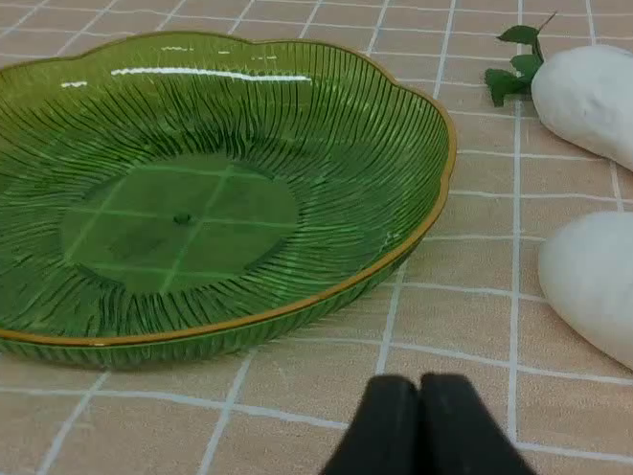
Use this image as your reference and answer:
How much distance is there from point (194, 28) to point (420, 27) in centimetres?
14.9

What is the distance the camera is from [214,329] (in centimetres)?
29.3

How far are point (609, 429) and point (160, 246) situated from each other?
0.20 m

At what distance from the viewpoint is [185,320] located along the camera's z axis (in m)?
0.34

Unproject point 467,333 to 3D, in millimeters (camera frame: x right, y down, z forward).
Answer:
(57, 37, 327)

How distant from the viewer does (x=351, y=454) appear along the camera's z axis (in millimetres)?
87

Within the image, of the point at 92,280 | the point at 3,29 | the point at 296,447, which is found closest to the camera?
the point at 296,447

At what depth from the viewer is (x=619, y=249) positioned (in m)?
0.32

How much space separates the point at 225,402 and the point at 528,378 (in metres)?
0.11

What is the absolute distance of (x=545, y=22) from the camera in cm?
56.9

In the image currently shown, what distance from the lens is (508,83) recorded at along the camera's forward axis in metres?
0.49

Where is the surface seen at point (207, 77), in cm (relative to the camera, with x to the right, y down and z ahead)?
(-5.7, -8.5, 45.9)

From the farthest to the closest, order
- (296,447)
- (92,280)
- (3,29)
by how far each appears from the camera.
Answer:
(3,29) > (92,280) > (296,447)

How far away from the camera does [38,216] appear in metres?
0.40

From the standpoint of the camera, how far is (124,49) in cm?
45.2

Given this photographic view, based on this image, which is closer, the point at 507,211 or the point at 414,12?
the point at 507,211

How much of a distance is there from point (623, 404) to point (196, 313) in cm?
16.4

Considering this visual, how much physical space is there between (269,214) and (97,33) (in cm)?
24.3

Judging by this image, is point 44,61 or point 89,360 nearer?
point 89,360

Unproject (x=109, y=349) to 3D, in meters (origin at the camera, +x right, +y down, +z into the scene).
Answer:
(-0.068, 0.037, 0.293)

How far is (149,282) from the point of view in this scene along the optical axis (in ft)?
1.20

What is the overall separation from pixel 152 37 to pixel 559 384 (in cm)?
27.3

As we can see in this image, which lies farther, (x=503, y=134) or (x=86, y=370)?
(x=503, y=134)
